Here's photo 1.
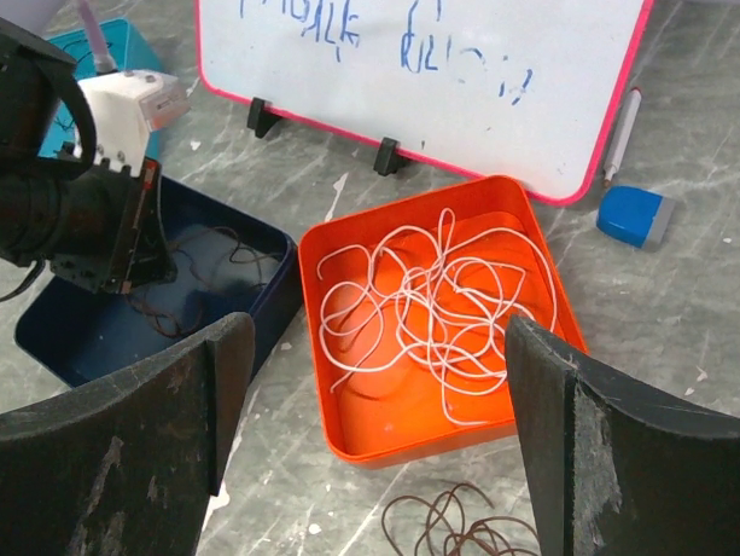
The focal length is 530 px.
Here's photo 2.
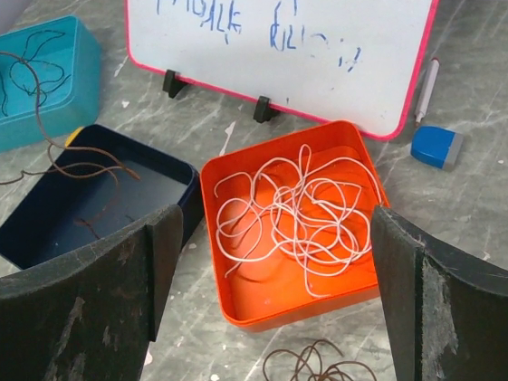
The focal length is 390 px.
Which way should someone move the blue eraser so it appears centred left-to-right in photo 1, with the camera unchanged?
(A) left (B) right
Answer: (A)
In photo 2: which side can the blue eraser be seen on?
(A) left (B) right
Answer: (B)
